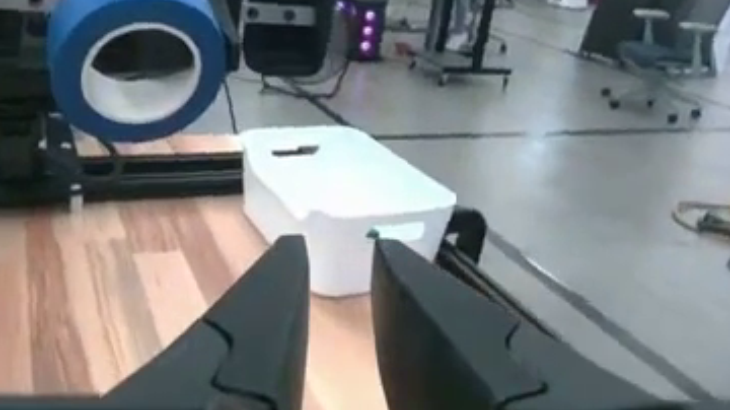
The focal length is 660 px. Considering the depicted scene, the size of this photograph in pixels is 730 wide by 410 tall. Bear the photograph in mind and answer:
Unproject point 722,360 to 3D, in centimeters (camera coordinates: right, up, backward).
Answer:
(110.7, -47.7, -226.3)

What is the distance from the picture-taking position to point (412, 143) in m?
3.617

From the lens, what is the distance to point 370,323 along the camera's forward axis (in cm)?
53.8

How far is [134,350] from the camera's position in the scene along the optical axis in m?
0.452

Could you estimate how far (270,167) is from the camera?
62.9 centimetres

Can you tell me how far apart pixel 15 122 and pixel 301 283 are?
1.914 ft

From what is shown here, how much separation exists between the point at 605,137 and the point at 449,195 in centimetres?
399.4

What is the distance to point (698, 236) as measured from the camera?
3111 mm

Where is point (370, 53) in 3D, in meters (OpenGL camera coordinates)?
(0.030, 1.141, -4.947)

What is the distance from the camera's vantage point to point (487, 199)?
309.2 cm

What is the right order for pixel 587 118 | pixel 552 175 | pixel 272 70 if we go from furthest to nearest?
1. pixel 587 118
2. pixel 552 175
3. pixel 272 70

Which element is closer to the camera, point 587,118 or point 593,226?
point 593,226

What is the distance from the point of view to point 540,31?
6.175 metres

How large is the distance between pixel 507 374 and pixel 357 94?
14.016 feet

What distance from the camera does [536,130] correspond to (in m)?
4.178

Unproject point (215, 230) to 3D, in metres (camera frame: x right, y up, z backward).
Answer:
(-0.144, -0.024, -0.626)

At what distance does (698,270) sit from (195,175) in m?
2.603

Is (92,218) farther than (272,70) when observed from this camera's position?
Yes

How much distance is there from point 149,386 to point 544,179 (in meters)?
3.523

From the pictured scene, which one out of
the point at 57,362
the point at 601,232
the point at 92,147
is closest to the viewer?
the point at 57,362

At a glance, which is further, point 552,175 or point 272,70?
point 552,175

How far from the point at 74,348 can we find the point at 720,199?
12.117 feet

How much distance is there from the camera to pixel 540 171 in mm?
3542
